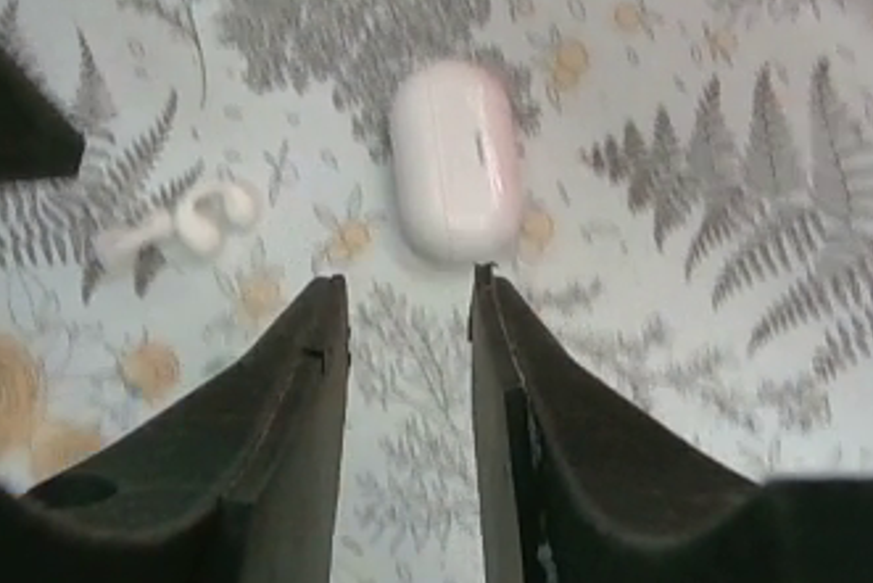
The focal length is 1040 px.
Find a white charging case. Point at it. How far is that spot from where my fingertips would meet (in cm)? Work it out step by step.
Where the fingertips would meet: pixel (408, 300), depth ≈ 14.9 cm
White charging case: pixel (454, 122), depth ≈ 33.1 cm
Forward = object depth − fingertip depth = 33.1 − 14.9 = 18.2 cm
Right of the fingertips ≈ 1.3 cm
Down from the fingertips ≈ -3.3 cm
Straight-line distance = √(forward² + right² + down²) = √(18.2² + 1.3² + (-3.3)²) = 18.5 cm
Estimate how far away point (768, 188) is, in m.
0.342
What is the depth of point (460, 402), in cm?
33.4
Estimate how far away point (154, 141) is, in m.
0.360
